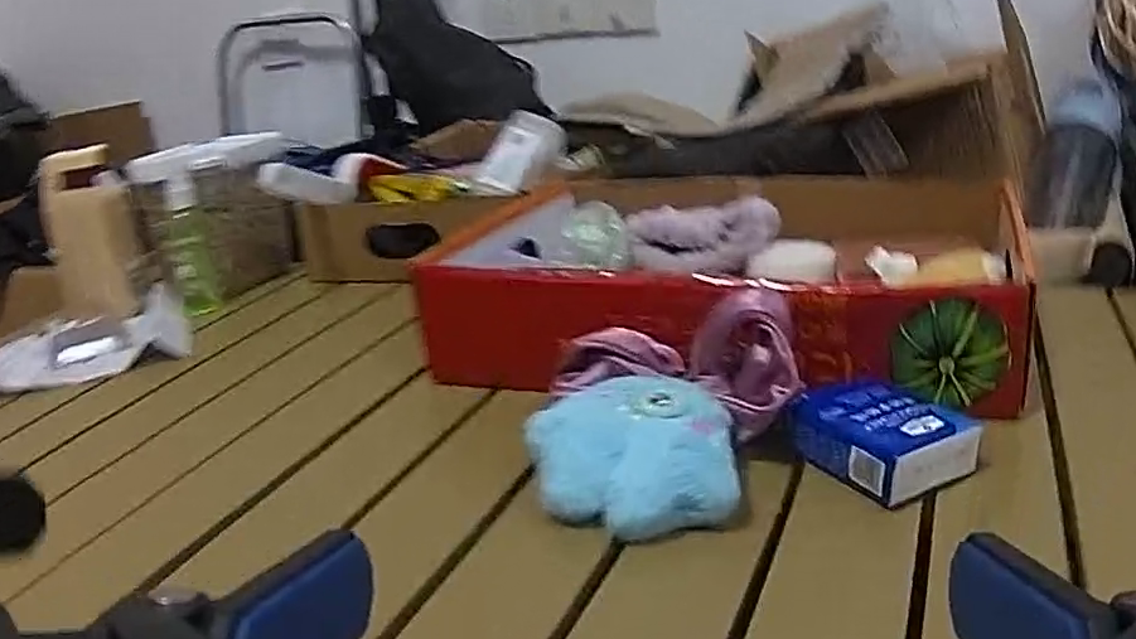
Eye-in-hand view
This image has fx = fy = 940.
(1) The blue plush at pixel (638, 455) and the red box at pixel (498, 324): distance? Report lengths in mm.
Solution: 155 mm.
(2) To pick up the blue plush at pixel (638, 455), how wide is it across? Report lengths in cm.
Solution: 8.0 cm.
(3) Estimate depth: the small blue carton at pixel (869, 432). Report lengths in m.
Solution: 0.374 m.
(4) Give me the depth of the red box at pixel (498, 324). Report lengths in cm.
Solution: 49.1 cm.
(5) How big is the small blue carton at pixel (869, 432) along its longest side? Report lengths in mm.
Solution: 80 mm.
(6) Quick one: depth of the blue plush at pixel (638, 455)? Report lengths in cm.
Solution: 36.7 cm.
